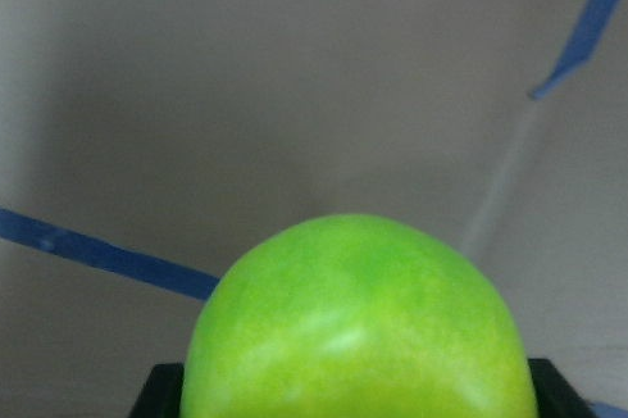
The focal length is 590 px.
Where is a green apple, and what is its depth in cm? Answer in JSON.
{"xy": [354, 348], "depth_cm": 13.1}
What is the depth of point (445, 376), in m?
0.131
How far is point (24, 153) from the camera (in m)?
0.192
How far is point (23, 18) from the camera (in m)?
0.183
